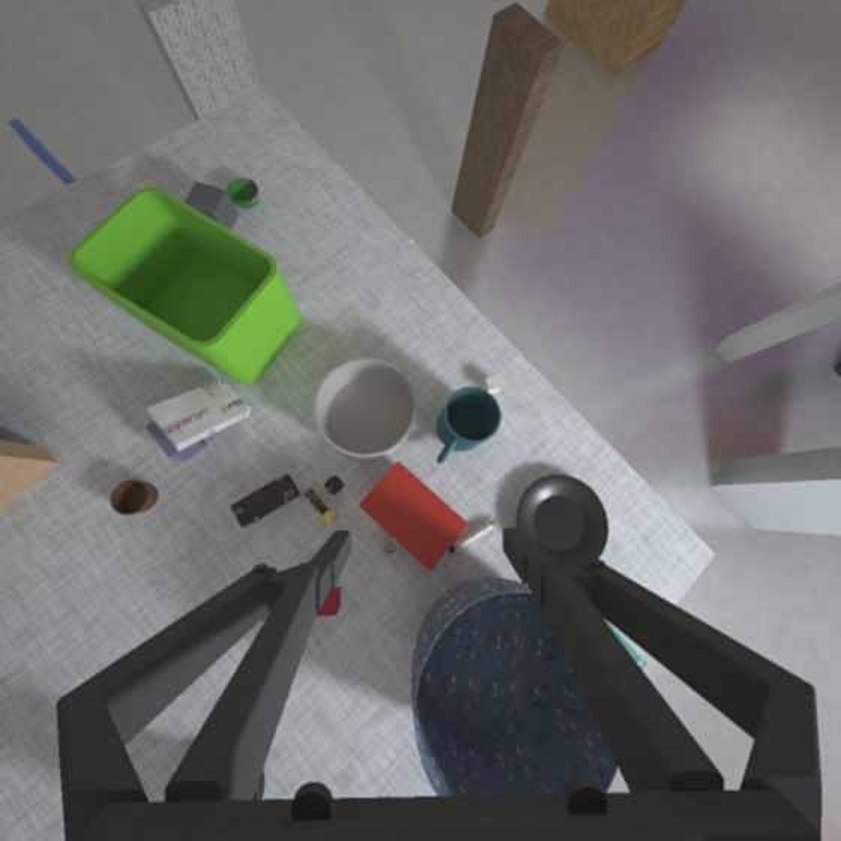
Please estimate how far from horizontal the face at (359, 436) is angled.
approximately 0 deg
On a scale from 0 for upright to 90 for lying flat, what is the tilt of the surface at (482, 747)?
approximately 12 deg
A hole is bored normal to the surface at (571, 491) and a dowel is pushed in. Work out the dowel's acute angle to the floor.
approximately 68 deg
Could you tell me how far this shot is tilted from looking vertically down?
approximately 14 deg
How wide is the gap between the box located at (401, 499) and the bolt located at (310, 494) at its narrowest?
approximately 2.9cm
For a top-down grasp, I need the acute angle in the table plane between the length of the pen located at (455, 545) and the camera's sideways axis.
approximately 30 deg
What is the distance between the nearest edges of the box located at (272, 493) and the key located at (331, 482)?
approximately 3.6cm
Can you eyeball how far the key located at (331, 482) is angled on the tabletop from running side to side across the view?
approximately 42 deg
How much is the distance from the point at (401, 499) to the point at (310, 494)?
approximately 13.3cm
